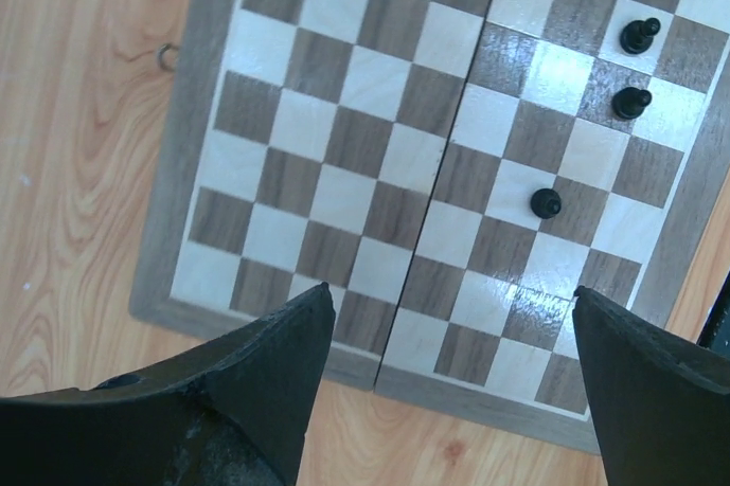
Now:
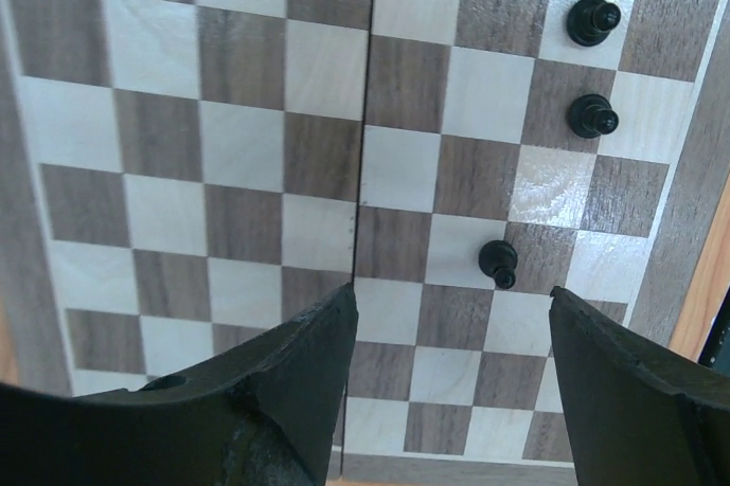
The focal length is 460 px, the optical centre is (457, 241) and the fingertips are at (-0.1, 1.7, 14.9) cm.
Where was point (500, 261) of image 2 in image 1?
[548, 202]
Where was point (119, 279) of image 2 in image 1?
[249, 168]
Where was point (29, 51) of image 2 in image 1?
out of view
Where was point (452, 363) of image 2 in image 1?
[493, 291]
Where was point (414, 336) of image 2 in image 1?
[467, 260]
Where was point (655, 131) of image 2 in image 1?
[675, 125]
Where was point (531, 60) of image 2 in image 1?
[591, 59]
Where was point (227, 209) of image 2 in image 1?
[349, 127]
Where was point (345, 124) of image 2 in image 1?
[453, 79]
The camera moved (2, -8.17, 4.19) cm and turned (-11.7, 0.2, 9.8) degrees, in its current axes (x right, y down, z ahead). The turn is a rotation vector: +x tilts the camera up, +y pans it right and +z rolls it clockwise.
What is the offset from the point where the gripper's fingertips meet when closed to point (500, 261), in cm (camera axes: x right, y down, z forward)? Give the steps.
Same point in image 1: (548, 202)
Lens distortion: small
With the camera's turn undone = (548, 202) rotated by (11.7, -0.2, -9.8) degrees = (534, 89)
Parallax in y = 89 - 261 = -172 px
Pixels from centre = 89 - 241 = -152 px
Depth = (focal length · move down - pixels from centre · move ahead) / parallax = (460 · (-8.17) - (-152) · 4.19) / (-172) = (-3758.2 - (-636.88)) / (-172) = -3121.32 / (-172) = 18.1 cm
Right of the camera = (x - centre x) · depth / focal length = (500 - 457) · 18.1 / 460 = 1.7 cm
Down from the camera = (y - centre y) · depth / focal length = (261 - 241) · 18.1 / 460 = 0.8 cm
Offset = (right, down, depth) - fingertips = (1.7, 0.8, 18.1) - (-0.1, 1.7, 14.9) = (1.8, -0.9, 3.2) cm
Is that point where the fingertips would close? no
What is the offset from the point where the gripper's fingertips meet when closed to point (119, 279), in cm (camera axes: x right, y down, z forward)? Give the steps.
Same point in image 1: (249, 168)
Lens distortion: small
With the camera's turn undone = (249, 168) rotated by (11.7, -0.2, -9.8) degrees = (219, 107)
Parallax in y = 107 - 279 = -172 px
Pixels from centre = 107 - 241 = -134 px
Depth = (focal length · move down - pixels from centre · move ahead) / parallax = (460 · (-8.17) - (-134) · 4.19) / (-172) = (-3758.2 - (-561.46)) / (-172) = -3196.74 / (-172) = 18.6 cm
Right of the camera ≈ -13.9 cm
Down from the camera ≈ 1.5 cm
Offset = (right, down, depth) - fingertips = (-13.9, 1.5, 18.6) - (-0.1, 1.7, 14.9) = (-13.8, -0.2, 3.7) cm
Is that point where the fingertips would close? no
